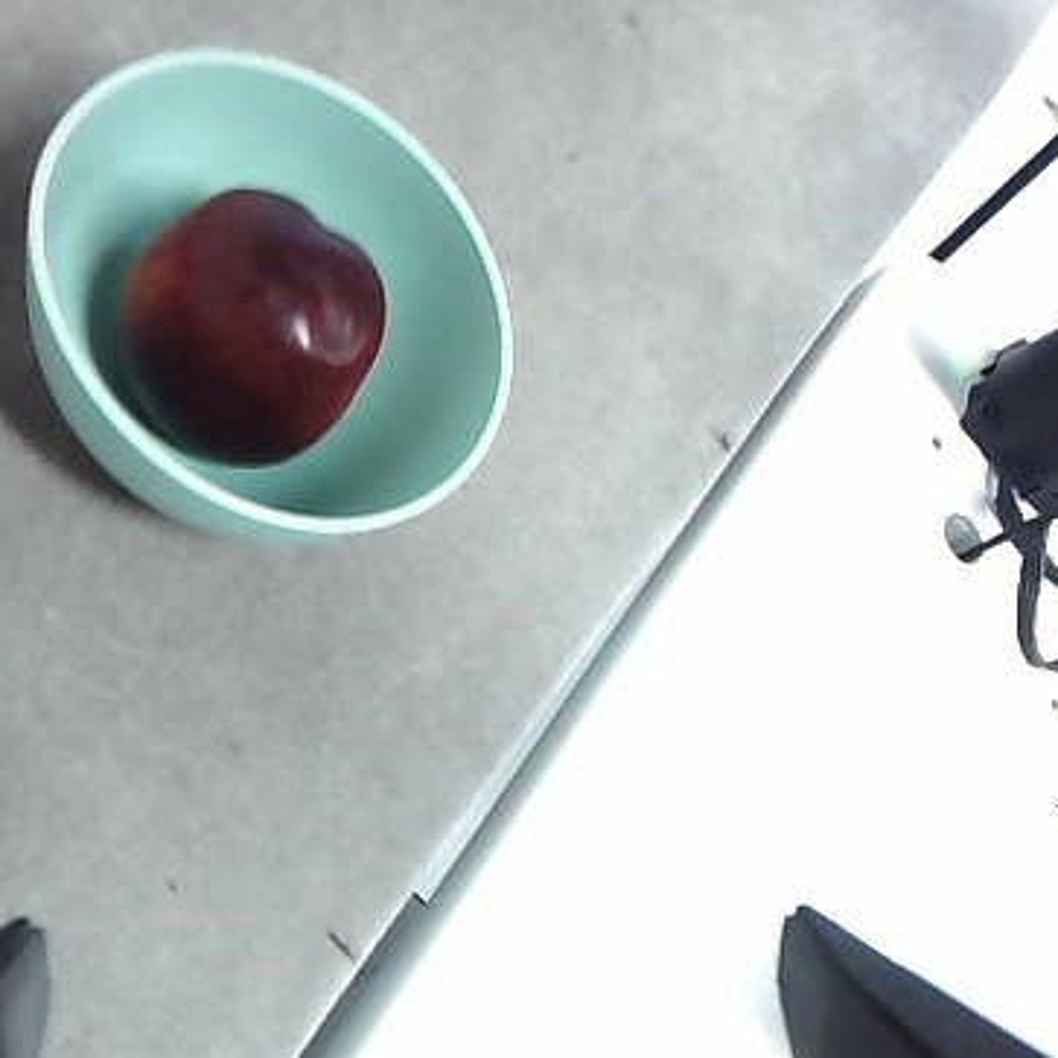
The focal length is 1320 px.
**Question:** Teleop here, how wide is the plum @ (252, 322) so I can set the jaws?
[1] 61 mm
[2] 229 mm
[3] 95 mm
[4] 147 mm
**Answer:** 1

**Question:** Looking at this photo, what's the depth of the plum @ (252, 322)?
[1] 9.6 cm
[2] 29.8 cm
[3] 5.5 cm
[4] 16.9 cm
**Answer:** 2

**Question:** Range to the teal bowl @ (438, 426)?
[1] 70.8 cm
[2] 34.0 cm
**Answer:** 2

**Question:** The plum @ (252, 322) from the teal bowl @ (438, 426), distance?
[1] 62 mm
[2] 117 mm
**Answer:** 1

